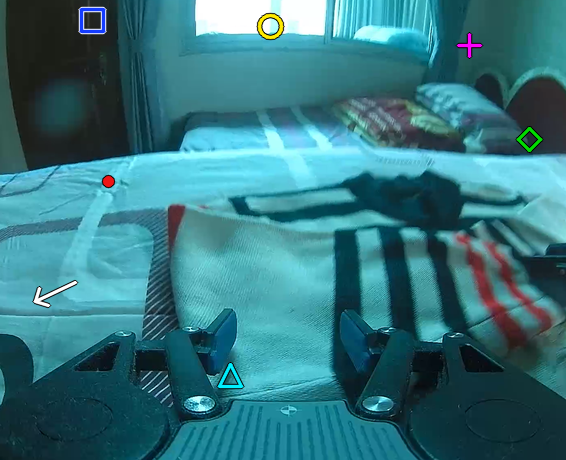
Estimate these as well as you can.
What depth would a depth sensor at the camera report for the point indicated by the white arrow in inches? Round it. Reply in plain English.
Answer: It's 7 inches away.
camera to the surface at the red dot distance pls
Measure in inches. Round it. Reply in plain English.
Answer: It's about 13 inches away.
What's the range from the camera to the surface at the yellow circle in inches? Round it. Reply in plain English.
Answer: Estimated at 63 inches.
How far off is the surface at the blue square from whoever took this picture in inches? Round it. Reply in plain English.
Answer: Looks like 47 inches.
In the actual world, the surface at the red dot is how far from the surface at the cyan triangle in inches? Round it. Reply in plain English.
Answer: Around 11 inches.
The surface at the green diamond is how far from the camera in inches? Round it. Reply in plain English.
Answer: 53 inches from the camera.
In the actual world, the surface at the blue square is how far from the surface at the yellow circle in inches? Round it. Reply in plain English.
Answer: It's about 43 inches.
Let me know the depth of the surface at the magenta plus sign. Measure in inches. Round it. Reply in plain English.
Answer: Approximately 62 inches.
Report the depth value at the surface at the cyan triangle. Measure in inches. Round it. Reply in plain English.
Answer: 5 inches from the camera.
